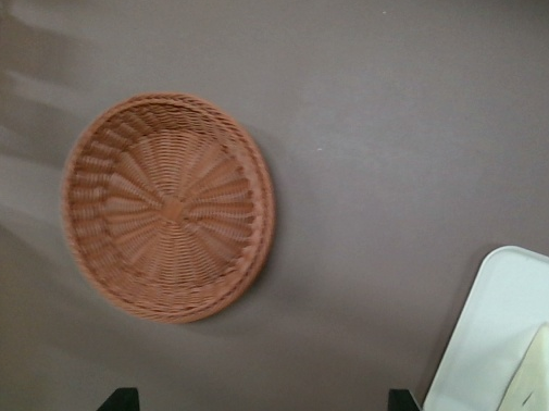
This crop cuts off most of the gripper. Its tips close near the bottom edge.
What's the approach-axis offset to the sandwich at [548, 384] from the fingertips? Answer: 29.6 centimeters in the pointing direction.
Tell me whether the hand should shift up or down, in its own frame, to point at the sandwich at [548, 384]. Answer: It's down.
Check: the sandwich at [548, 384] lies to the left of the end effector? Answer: No.
